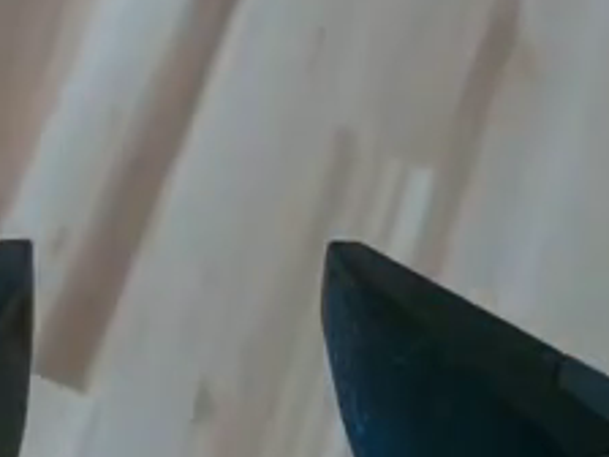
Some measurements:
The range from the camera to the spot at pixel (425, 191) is 31.8 cm.
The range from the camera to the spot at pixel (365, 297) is 9.6 cm.
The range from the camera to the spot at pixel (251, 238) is 29.3 cm.
